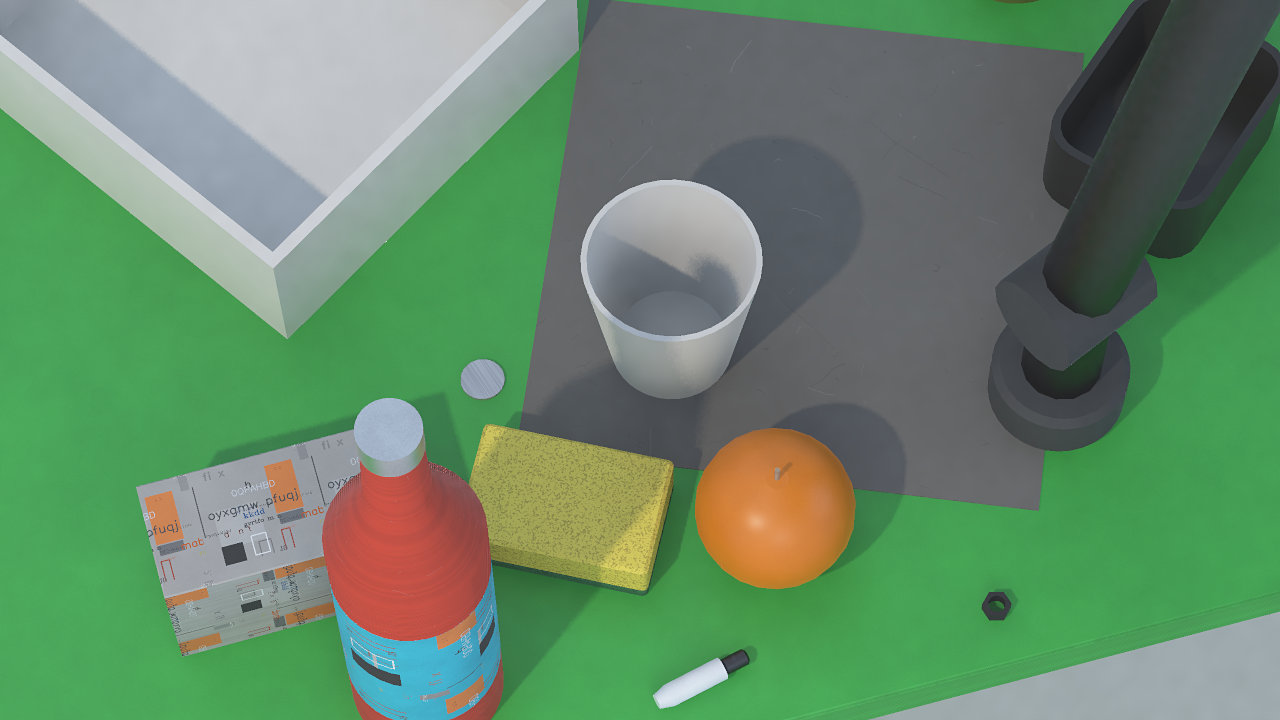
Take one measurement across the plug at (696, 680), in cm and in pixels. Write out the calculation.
True span ≈ 5.1 cm
Endpoints: (656, 701), (747, 655)
Apparent span = √((747 - 656)² + (701 - 655)²) = 102 px
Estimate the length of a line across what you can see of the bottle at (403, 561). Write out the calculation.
True span ≈ 7.4 cm
Endpoints: (327, 570), (490, 553)
Apparent span = √((490 - 327)² + (570 - 553)²) = 164 px
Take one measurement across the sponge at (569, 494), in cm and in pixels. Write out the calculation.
True span ≈ 6.9 cm
Endpoints: (552, 576), (580, 442)
Apparent span = √((580 - 552)² + (576 - 442)²) = 137 px
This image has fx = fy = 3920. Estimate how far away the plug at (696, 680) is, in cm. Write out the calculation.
Depth = focal length · true span / apparent span = 3920 · 5.1 / 102 = 196.0 cm
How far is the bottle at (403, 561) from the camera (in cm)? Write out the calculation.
Depth = focal length · true span / apparent span = 3920 · 7.4 / 164 = 176.9 cm
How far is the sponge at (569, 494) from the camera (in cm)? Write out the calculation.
Depth = focal length · true span / apparent span = 3920 · 6.9 / 137 = 197.4 cm
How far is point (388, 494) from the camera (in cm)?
171.4
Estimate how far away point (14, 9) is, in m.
2.116
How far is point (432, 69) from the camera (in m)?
2.109
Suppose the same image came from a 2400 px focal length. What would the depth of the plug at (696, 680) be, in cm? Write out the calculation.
Depth = focal length · true span / apparent span = 2400 · 5.1 / 102 = 120.0 cm
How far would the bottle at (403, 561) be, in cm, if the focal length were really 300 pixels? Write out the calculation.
Depth = focal length · true span / apparent span = 300 · 7.4 / 164 = 13.5 cm
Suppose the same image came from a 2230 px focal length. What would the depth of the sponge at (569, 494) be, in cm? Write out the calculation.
Depth = focal length · true span / apparent span = 2230 · 6.9 / 137 = 112.3 cm
